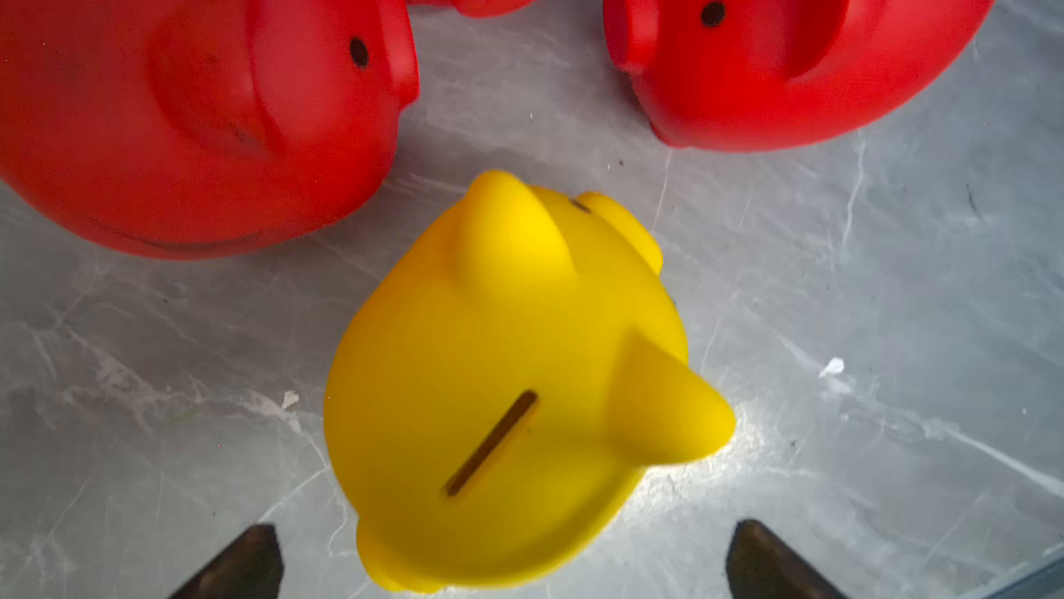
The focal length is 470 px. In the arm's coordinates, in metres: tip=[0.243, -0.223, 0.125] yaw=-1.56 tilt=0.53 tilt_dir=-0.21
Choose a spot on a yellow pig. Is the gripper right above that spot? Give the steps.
Yellow pig: pixel (490, 394)
Going straight down, the gripper lands at: (499, 509)
Gap right in the image ~ -0.003 m
Gap up in the image ~ 0.027 m
Image right, in the arm's axes = (cos(yaw), sin(yaw)) = (cos(-1.56), sin(-1.56)) = (0.011, -1.000)
Image up, in the arm's axes = (-sin(yaw), cos(yaw)) = (1.000, 0.011)
Move = gap right * image right + gap up * image up = -0.003 * (0.011, -1.000) + 0.027 * (1.000, 0.011) = (0.027, 0.003) m
Goal = tip + move = (0.243, -0.223) + (0.027, 0.003) = (0.270, -0.220) m
Length of the move = sqrt(0.027**2 + 0.003**2) = 0.027 m
Lined up (within 0.02 m)? 0.027 >= 0.02, so no
